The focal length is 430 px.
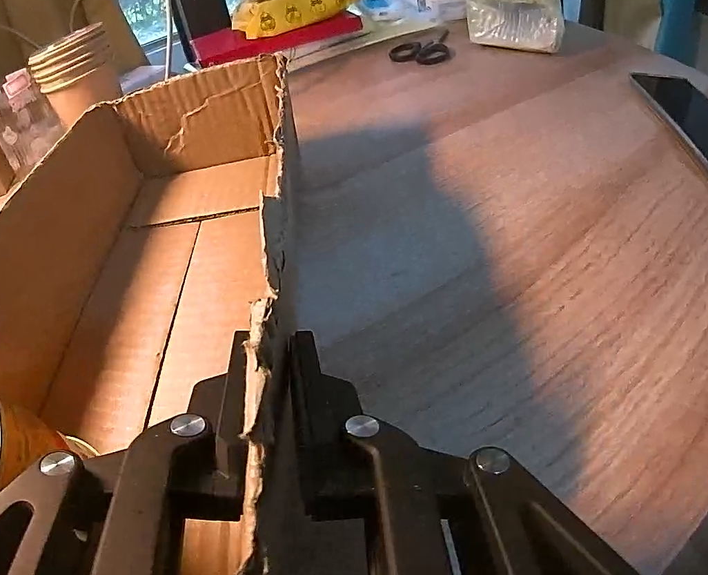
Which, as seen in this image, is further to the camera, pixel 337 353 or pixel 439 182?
pixel 439 182

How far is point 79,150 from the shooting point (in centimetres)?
19.4

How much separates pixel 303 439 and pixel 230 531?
0.059 metres

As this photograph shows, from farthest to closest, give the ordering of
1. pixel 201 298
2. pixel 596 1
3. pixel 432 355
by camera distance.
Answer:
pixel 596 1
pixel 201 298
pixel 432 355

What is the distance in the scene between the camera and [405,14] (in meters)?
0.426

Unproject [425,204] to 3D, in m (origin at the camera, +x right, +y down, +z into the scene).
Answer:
(0.038, -0.042, 0.218)

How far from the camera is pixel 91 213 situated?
200 mm

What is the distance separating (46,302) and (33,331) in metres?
0.017

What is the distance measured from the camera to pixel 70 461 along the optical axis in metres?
0.062

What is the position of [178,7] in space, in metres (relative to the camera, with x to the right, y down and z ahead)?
(-0.237, -0.398, 0.471)

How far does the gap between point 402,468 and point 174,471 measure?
0.138ft

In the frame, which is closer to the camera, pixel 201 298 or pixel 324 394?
pixel 324 394

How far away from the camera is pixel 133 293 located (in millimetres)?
189

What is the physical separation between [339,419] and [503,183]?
17.9cm

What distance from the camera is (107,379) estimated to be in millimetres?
155

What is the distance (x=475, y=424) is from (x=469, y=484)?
0.068 m

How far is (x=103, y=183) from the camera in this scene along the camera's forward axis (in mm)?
213

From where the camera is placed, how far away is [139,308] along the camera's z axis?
0.182 metres

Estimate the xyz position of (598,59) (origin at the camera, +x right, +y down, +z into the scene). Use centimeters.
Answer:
(25.7, -20.7, 32.7)

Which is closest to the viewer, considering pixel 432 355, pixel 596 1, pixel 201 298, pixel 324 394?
pixel 324 394

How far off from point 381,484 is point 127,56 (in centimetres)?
52.1

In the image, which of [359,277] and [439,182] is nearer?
[359,277]

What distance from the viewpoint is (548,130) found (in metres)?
0.255
